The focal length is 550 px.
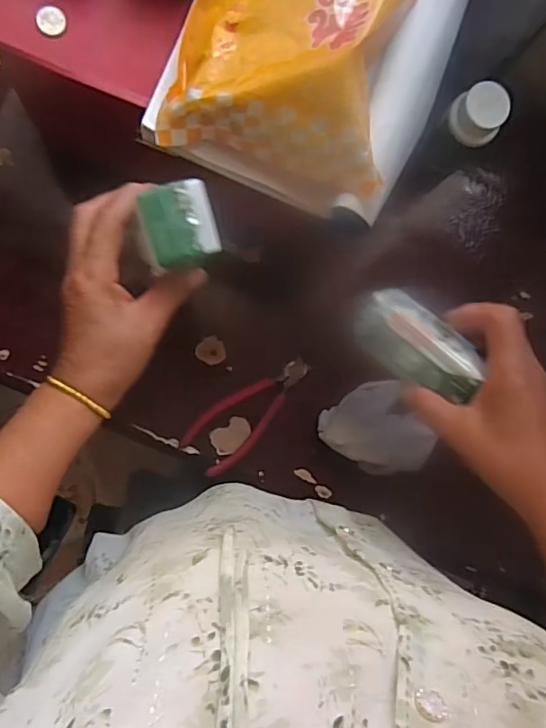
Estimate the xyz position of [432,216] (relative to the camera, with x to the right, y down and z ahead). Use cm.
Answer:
(15.6, -14.2, 57.0)

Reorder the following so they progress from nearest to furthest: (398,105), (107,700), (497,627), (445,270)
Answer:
(107,700), (497,627), (398,105), (445,270)

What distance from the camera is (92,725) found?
0.169m

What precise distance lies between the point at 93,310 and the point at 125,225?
6.0 centimetres

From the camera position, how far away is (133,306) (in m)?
0.360

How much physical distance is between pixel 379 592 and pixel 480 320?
206 millimetres

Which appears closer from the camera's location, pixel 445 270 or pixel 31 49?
pixel 31 49

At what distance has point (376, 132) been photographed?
0.387 m

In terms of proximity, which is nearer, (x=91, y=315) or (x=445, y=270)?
(x=91, y=315)

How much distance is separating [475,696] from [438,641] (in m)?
0.026

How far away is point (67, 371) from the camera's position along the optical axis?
1.150 ft

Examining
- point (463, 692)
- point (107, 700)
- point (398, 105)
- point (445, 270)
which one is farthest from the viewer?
point (445, 270)

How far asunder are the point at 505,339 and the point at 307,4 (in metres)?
0.239

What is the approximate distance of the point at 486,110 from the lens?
0.490m

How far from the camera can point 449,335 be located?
0.403 metres

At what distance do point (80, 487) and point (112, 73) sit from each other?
102.3 cm

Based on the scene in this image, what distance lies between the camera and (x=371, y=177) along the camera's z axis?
0.365m

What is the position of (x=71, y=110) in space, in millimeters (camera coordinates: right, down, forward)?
(-206, -250, 570)

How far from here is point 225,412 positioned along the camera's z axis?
50.3 centimetres

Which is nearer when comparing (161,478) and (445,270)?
(445,270)

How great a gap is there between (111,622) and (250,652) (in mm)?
64

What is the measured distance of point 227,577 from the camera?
0.772 feet

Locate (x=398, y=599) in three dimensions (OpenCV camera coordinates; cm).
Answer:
(6.0, 11.6, 25.9)
